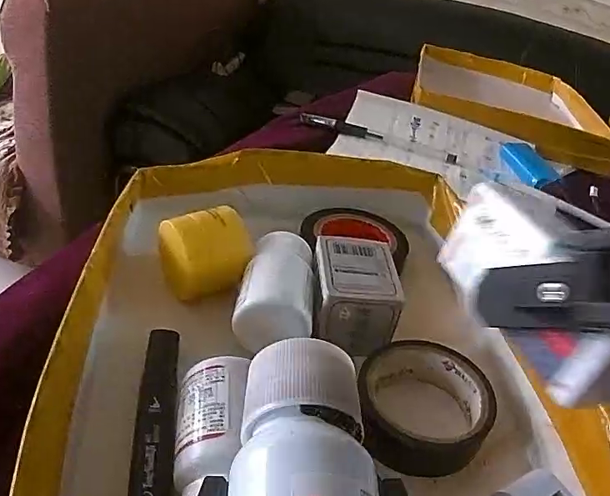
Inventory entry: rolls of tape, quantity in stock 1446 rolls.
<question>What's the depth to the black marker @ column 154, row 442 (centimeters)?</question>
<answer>15.2cm.</answer>
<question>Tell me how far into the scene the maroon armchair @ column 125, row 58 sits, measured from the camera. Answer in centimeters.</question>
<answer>126.5cm.</answer>
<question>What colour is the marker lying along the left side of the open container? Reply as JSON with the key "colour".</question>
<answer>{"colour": "black"}</answer>
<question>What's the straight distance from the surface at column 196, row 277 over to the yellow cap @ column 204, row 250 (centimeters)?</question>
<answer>1.2cm.</answer>
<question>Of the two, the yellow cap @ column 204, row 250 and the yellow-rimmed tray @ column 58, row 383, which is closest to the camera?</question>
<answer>The yellow-rimmed tray.</answer>
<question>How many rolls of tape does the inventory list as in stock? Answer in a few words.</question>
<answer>1446 rolls</answer>
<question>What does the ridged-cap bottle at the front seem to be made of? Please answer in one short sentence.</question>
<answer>It seems to be made of plastic.</answer>
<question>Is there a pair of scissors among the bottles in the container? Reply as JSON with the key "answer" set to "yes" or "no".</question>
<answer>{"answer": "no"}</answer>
